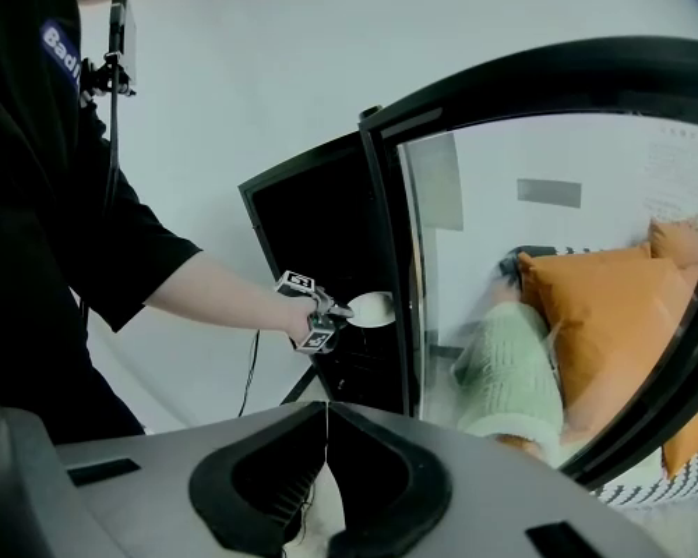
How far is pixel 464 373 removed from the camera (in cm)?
66.4

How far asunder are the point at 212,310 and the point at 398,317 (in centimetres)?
29.0

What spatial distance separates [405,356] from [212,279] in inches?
14.03

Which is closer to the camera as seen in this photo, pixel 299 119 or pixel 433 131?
pixel 433 131

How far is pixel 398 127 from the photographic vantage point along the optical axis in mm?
206

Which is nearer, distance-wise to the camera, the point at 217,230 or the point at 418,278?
the point at 418,278

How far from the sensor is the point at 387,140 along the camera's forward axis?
0.233 meters

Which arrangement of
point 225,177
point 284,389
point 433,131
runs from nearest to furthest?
point 433,131 → point 225,177 → point 284,389

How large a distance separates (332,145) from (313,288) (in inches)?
10.21

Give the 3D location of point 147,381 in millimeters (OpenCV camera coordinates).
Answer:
(-670, 331, 468)

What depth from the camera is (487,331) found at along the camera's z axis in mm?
522

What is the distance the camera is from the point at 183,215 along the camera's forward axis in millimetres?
613

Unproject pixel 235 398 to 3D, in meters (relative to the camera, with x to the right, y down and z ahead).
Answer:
(-0.477, 0.502, 0.728)

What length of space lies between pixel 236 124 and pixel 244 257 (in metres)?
0.596

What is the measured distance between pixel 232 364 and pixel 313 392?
48.3cm

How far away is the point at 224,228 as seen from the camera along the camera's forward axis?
0.740 metres

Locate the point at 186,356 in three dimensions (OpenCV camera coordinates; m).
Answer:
(-0.575, 0.266, 0.587)

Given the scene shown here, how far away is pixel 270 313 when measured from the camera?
0.319 meters

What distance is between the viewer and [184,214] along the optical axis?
616mm

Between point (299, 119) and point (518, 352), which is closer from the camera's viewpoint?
point (518, 352)

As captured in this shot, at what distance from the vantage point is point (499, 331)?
48.0cm

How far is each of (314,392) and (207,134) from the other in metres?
1.304

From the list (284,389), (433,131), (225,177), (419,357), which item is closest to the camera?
(433,131)
